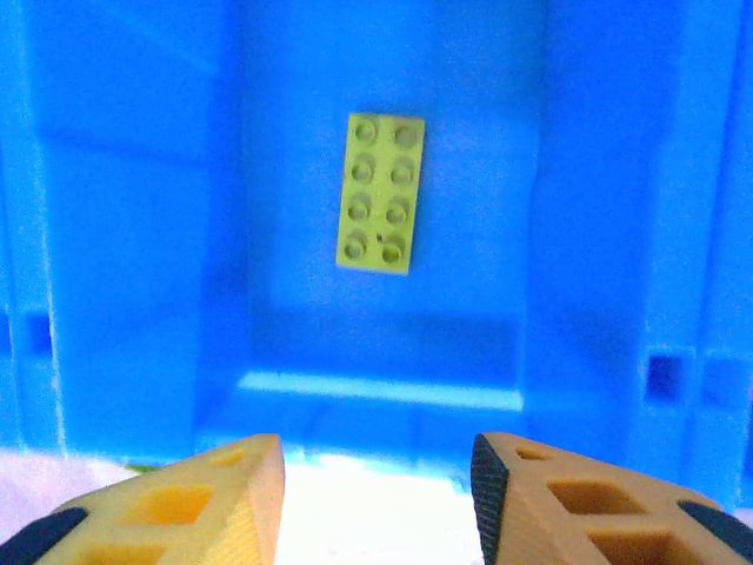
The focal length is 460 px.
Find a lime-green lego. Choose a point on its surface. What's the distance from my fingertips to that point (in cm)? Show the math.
Where the fingertips would meet: pixel (378, 458), depth ≈ 9.3 cm
Lime-green lego: pixel (382, 194), depth ≈ 19.5 cm
Ahead = object depth − fingertip depth = 19.5 − 9.3 = 10.2 cm
Right of the fingertips ≈ 0.4 cm
Down from the fingertips ≈ -7.3 cm
Total distance = √(ahead² + right² + down²) = √(10.2² + 0.4² + (-7.3)²) = 12.5 cm
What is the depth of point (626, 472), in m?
0.07
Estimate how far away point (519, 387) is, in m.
0.20
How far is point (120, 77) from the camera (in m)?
0.13
